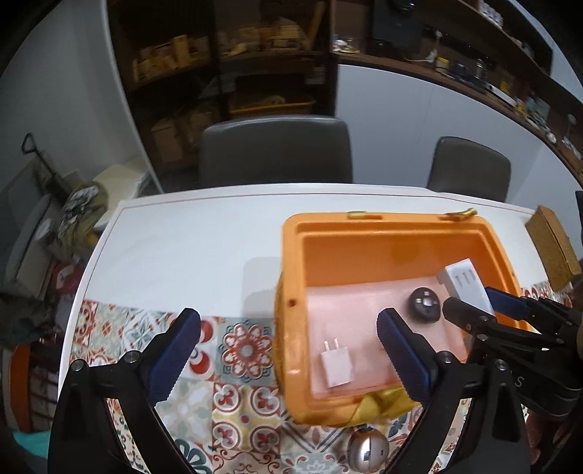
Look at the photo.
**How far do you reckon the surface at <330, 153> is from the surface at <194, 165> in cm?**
~78.0cm

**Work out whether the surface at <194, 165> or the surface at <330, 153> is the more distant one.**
the surface at <194, 165>

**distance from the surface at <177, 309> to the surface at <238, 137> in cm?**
~39.5cm

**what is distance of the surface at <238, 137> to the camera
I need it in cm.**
~47.3cm

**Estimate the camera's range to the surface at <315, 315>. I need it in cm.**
~30.1cm

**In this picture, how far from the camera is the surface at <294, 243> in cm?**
~21.0cm

